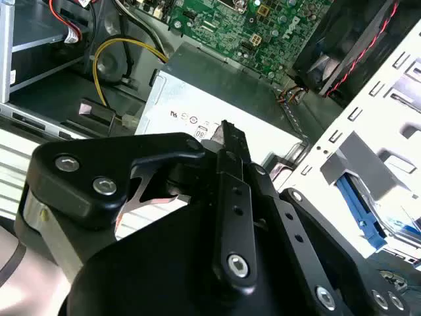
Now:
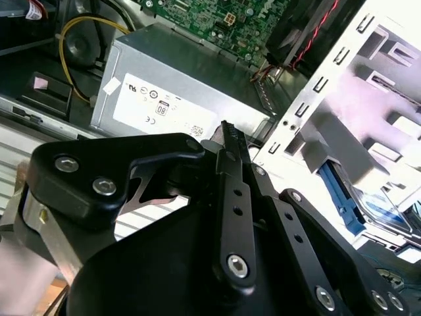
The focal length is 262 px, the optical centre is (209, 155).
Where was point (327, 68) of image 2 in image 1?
[363, 99]
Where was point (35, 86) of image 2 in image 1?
[80, 112]
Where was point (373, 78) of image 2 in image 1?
[392, 96]
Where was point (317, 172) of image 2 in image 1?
[334, 184]
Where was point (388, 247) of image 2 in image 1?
[407, 260]
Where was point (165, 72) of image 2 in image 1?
[206, 100]
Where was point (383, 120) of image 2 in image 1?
[401, 135]
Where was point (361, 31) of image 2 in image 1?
[397, 67]
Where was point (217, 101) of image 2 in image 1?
[253, 126]
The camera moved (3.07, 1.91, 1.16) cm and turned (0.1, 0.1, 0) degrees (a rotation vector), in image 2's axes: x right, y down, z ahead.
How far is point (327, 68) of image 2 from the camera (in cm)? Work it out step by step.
Same point in image 1: (363, 99)
Lens distortion: small
With the camera's turn undone = (363, 99) rotated by (-0.1, -0.1, 0) degrees = (362, 100)
Parallax in x = 362 - 327 = 35 px
Pixels from centre = 362 - 209 = 153 px
Depth = (focal length × move right - pixels from centre × move ahead) / parallax = (262 × 3.07 - 153 × 1.16) / 35 = (804.34 - 177.48) / 35 = 626.86 / 35 = 17.9 cm
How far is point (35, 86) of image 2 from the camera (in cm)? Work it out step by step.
Same point in image 1: (80, 112)
Lens distortion: small
With the camera's turn undone = (80, 112) rotated by (-0.1, -0.1, 0) degrees = (79, 112)
Parallax in x = 79 - 35 = 44 px
Pixels from centre = 79 - 209 = -130 px
Depth = (focal length × move right - pixels from centre × move ahead) / parallax = (262 × 3.07 - (-130) × 1.16) / 44 = (804.34 - (-150.8)) / 44 = 955.14 / 44 = 21.7 cm
